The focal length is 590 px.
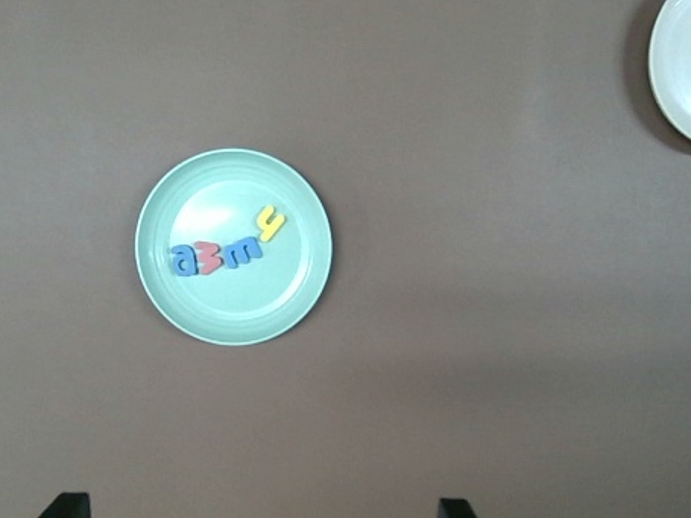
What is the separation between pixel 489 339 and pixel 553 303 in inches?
3.15

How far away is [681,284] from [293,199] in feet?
1.428

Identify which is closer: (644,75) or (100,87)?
(100,87)

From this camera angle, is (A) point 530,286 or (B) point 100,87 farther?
(A) point 530,286

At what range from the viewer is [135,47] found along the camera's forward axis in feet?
1.969

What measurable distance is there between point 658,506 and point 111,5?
0.811 m

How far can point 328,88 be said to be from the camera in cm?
62.2

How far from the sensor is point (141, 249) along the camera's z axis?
588 millimetres

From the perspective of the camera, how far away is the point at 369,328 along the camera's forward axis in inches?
25.09

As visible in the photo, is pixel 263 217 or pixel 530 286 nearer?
pixel 263 217

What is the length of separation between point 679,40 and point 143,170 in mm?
571

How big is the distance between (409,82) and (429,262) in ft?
0.614

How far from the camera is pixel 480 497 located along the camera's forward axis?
0.659 meters

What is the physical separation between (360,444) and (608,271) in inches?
13.00

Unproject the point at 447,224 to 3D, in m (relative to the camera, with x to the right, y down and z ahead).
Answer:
(0.107, -0.036, 0.641)

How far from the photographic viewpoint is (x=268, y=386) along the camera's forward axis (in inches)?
24.76

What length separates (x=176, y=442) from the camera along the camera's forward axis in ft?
2.039

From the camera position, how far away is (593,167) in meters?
0.655

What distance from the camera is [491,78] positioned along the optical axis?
63.9cm

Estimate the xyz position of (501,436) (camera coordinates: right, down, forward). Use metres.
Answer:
(0.175, 0.199, 0.658)

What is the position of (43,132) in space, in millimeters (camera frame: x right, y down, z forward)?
(-311, -130, 594)
